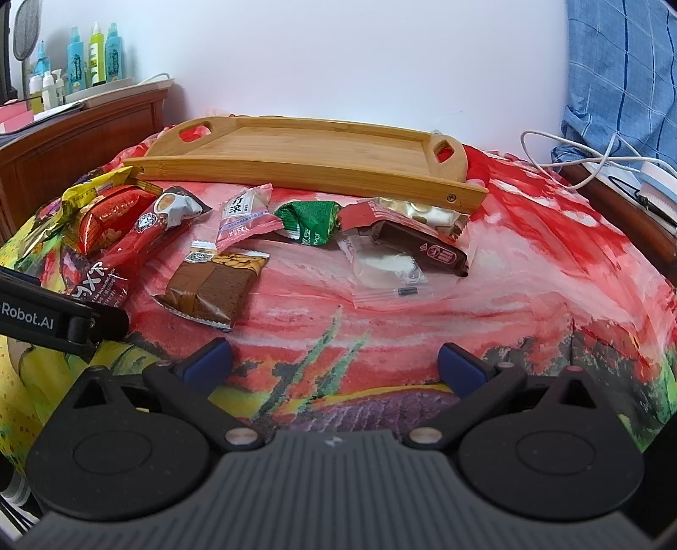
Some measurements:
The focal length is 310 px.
Which lies at a shorter distance from the camera: the surface at (534, 83) or the surface at (397, 163)?
=> the surface at (397, 163)
Need depth of the surface at (473, 303) from the camera.
=> about 17.1 cm
Let me know the depth of the surface at (261, 195).
=> about 22.0 cm
Depth to the surface at (503, 359), please.
=> about 14.3 cm
